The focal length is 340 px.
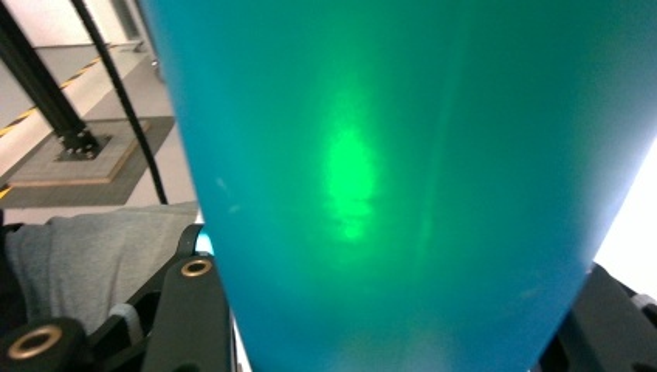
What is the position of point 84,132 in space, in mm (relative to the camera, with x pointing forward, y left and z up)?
(1352, 986, 214)

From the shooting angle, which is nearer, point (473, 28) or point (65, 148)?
point (473, 28)

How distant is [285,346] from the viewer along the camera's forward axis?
2.52 inches

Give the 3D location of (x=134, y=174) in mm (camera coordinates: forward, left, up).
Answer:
(1301, 753, 43)

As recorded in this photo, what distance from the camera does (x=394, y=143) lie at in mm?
41

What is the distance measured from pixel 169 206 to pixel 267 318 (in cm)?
35.3

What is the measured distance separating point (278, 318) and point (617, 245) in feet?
0.799

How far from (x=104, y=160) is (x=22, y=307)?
1280mm

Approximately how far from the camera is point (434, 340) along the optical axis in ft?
0.192

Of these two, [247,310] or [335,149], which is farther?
[247,310]

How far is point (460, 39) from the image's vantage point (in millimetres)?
36

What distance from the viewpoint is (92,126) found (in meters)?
1.556

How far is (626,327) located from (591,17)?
62mm

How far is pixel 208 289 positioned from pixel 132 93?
6.932 feet

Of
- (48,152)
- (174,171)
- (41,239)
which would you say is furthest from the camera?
(48,152)

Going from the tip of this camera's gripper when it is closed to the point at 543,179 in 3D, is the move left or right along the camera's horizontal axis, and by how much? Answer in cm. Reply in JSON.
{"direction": "right", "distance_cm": 2.0}

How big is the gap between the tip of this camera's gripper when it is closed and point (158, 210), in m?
0.322

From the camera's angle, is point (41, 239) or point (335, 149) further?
point (41, 239)

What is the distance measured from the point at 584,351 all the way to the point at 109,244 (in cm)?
37.1

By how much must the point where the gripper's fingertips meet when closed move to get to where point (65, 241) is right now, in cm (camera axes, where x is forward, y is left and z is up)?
(20.9, 26.1, -4.7)

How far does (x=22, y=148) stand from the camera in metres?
1.454

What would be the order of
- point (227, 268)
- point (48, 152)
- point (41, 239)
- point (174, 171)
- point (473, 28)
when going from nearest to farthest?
1. point (473, 28)
2. point (227, 268)
3. point (41, 239)
4. point (174, 171)
5. point (48, 152)

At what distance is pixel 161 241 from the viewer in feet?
1.102

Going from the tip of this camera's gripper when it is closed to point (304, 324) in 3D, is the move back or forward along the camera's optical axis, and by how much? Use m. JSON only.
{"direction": "back", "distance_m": 0.053}

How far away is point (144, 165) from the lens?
4.403 feet

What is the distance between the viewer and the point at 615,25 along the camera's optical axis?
0.119 ft

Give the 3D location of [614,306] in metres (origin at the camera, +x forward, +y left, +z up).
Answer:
(0.070, -0.060, -0.025)
